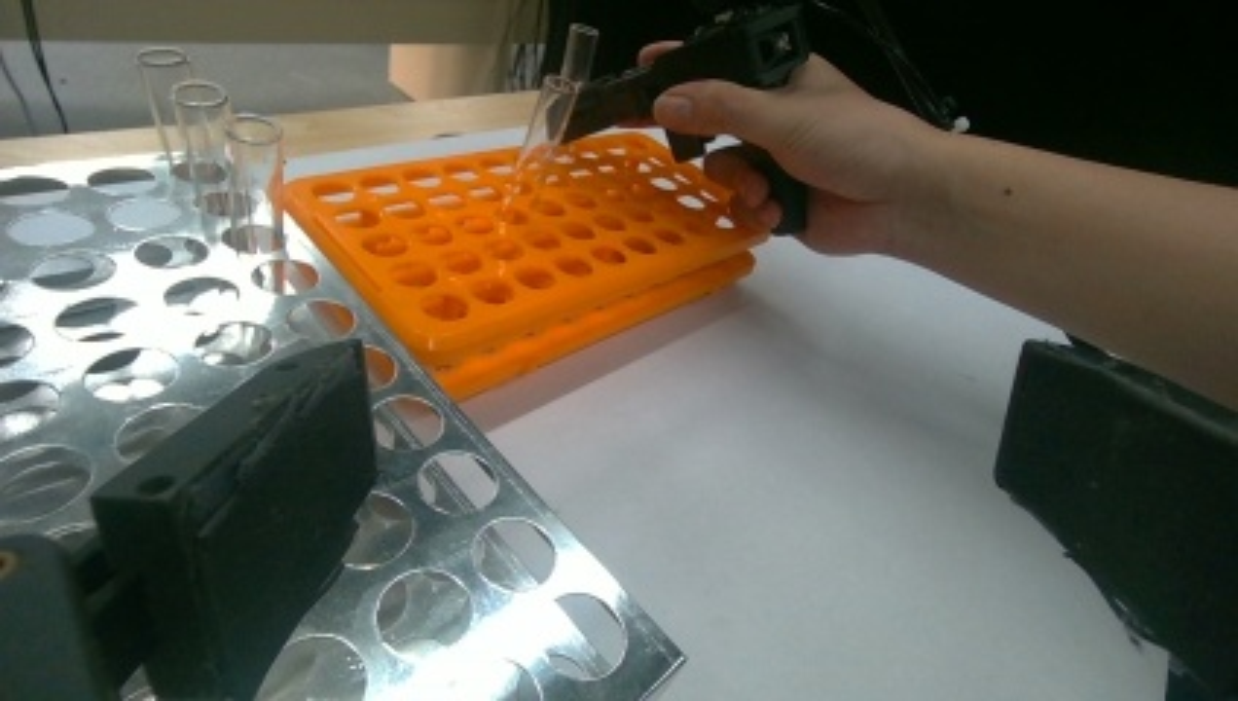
[INFO] far object the perforated plate at x=474, y=608 vs the test tube at x=255, y=135: test tube
[INFO] the test tube at x=255, y=135 length estimate (mm): 42
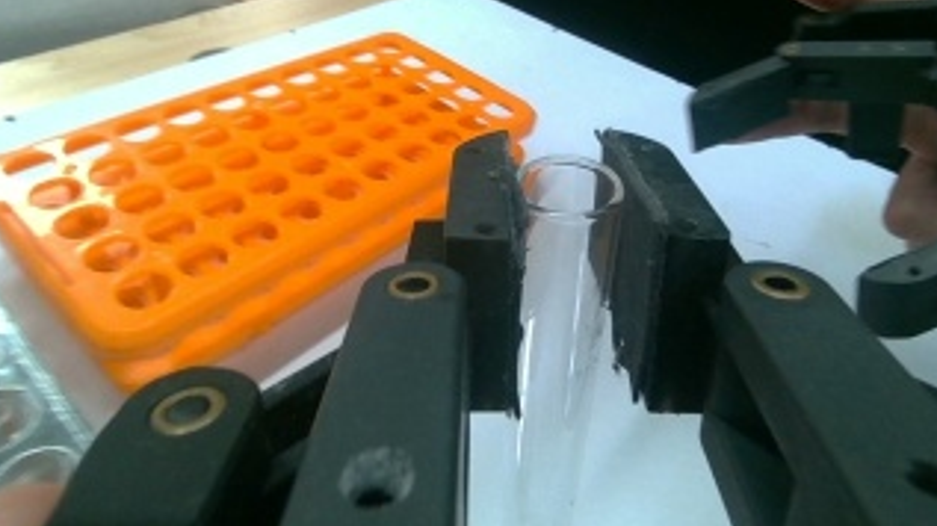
[INFO] far object the test tube at x=571, y=184 vs the orange rack at x=187, y=214: orange rack
[INFO] the orange rack at x=187, y=214 length estimate (mm): 237
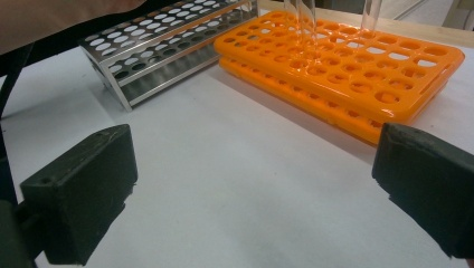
[INFO] far object the metal rack at x=157, y=55 vs the orange rack at x=362, y=80: metal rack
